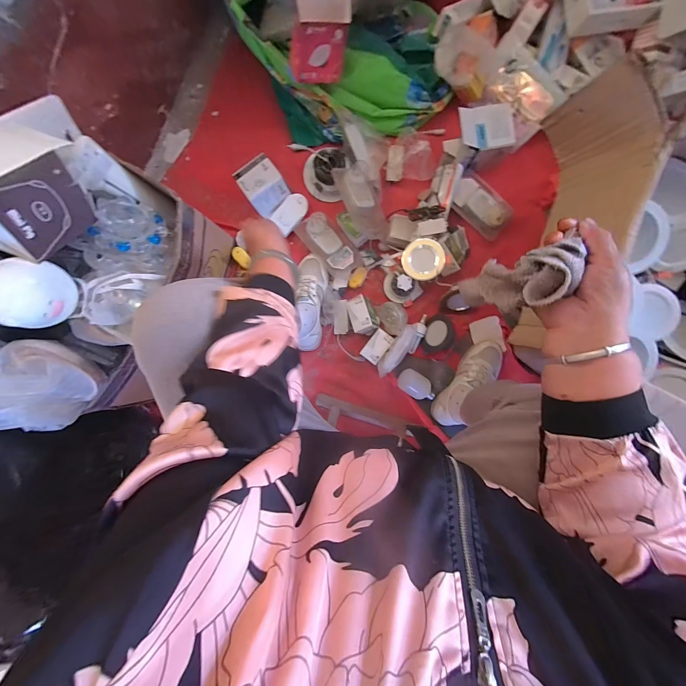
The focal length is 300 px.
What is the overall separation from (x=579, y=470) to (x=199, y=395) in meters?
0.340

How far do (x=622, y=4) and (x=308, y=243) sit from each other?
2.684ft

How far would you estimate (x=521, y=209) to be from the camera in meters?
0.793

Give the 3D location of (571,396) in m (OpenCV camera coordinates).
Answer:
(0.210, 0.050, 0.272)

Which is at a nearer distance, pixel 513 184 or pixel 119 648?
pixel 119 648

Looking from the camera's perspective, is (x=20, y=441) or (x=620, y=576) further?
(x=20, y=441)

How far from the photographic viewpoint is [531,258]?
0.934 feet

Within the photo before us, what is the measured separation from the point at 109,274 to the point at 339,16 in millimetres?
650

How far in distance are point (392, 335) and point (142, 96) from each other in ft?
2.685

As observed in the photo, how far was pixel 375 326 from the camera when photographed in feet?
2.406

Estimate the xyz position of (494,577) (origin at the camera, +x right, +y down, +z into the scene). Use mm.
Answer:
(96, 148, 186)

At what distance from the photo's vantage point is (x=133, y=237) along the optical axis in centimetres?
50.1

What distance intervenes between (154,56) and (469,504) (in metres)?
1.045

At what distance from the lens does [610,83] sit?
44.1cm

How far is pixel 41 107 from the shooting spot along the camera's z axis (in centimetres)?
43.4

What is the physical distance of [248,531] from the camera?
0.514 feet

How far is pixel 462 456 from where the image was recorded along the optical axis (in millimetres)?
390

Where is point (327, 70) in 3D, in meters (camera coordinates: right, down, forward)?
(-0.034, -0.593, 0.643)

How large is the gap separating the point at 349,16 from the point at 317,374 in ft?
2.499

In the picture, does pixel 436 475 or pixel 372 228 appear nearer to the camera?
pixel 436 475

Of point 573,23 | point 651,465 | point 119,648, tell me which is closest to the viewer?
point 119,648

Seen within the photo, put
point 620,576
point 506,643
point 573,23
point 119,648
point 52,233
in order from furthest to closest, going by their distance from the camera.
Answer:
point 573,23, point 52,233, point 620,576, point 506,643, point 119,648

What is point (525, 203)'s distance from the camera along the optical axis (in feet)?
2.571
